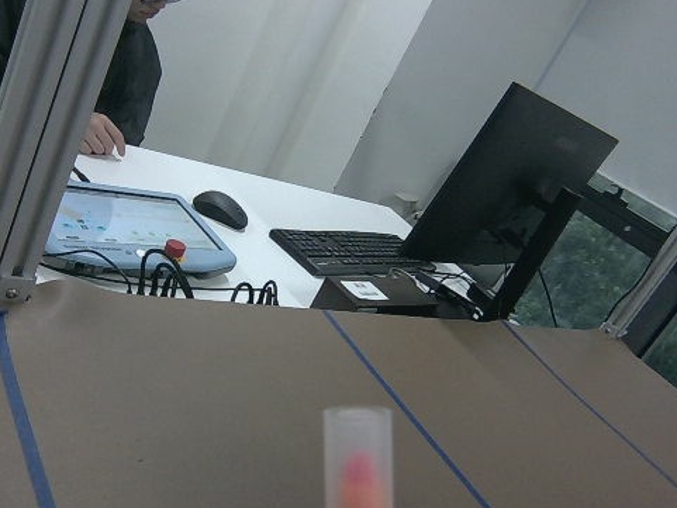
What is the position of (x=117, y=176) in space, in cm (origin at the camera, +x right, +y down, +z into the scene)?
(-39.2, -13.7, 114.7)

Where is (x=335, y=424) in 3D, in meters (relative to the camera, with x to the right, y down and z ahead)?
(-0.001, 0.039, 0.148)

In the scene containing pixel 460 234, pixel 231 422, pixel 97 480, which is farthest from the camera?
pixel 460 234

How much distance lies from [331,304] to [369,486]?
0.868 m

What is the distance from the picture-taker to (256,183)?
1.470 meters

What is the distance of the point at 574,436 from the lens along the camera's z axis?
0.856m

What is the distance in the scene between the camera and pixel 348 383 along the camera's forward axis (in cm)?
70.1

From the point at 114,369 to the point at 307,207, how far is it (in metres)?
0.988

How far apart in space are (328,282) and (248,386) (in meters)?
0.423

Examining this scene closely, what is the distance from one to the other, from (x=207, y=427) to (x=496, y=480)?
0.317 metres

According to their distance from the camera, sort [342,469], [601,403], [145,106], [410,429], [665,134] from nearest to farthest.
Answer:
[342,469]
[410,429]
[601,403]
[145,106]
[665,134]

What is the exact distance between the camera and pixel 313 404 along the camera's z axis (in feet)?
2.084

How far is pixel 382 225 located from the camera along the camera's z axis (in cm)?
164.2

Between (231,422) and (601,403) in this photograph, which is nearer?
(231,422)

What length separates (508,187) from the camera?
112.2cm

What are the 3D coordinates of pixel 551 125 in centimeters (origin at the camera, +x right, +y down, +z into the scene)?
(35.3, -21.3, 110.0)

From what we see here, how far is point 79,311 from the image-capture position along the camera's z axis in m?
0.585

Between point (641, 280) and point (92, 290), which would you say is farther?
point (641, 280)

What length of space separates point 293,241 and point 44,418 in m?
0.795

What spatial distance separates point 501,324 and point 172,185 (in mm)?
652

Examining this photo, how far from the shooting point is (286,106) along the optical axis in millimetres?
2581

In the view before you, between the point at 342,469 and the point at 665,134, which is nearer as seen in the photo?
the point at 342,469

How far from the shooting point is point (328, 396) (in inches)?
26.03
